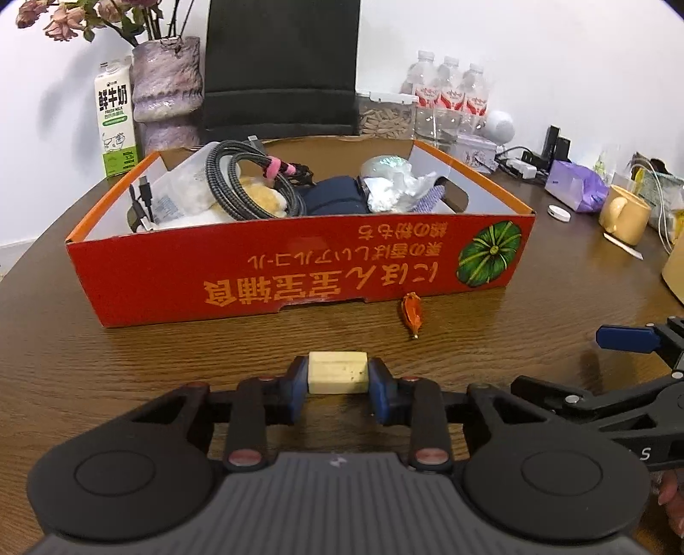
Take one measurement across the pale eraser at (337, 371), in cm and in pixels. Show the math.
Real span ≈ 2.2 cm
Endpoints: (337, 351), (337, 394)
Span in pixels = 394 − 351 = 43 px
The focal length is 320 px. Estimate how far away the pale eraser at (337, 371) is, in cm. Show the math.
Depth = focal length × real span / span in pixels = 320 × 2.2 / 43 = 16.4 cm
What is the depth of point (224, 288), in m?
0.187
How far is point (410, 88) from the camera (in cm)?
54.9
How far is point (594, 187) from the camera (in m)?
0.471
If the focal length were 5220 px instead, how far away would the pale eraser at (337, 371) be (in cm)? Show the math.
Depth = focal length × real span / span in pixels = 5220 × 2.2 / 43 = 267.1 cm
